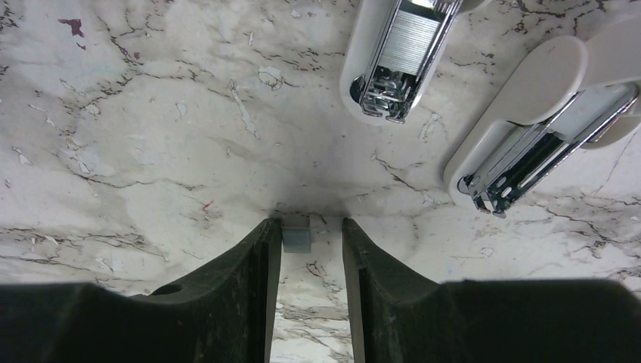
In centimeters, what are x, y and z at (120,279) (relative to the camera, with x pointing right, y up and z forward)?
(-11.2, -5.3, 18.1)

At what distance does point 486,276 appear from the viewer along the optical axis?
6.77 inches

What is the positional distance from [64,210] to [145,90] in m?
0.08

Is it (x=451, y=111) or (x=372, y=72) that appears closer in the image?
(x=372, y=72)

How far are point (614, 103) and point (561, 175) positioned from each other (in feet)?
0.15

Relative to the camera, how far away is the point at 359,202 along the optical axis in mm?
143

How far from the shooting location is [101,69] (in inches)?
4.30

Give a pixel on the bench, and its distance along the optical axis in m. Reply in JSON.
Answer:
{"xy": [137, 128], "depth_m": 0.123}

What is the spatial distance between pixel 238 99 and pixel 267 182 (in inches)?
1.47

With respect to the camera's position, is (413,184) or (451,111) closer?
(451,111)

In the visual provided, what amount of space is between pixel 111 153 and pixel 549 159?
0.524 feet

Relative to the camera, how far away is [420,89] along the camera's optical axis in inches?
3.78

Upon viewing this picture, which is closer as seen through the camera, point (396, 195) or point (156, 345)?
point (156, 345)

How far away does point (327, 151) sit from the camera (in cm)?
12.7

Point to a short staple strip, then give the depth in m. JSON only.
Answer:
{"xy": [295, 240], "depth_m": 0.152}

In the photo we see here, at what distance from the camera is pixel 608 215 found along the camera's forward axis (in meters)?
0.14

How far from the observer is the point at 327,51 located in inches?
4.11

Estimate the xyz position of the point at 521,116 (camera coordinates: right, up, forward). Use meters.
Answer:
(0.060, 0.020, 0.097)

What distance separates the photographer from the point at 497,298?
0.107 ft
